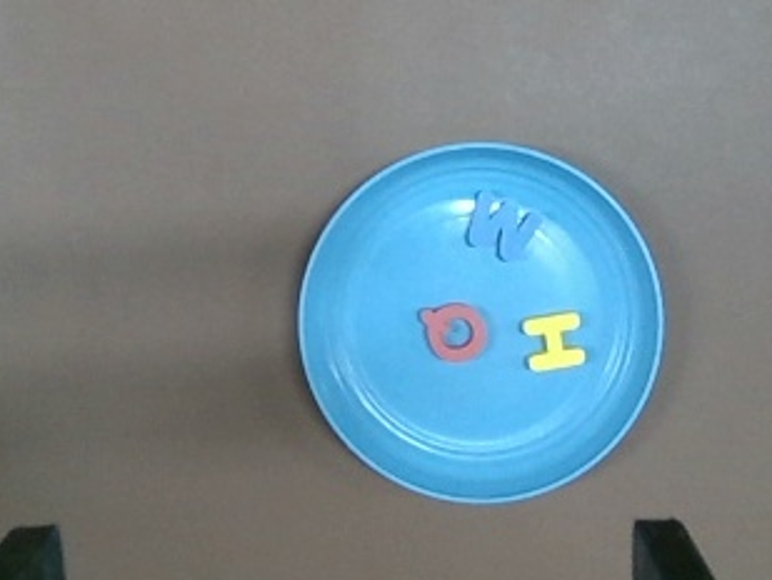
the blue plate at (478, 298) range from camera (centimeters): 54
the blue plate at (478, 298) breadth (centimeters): 20
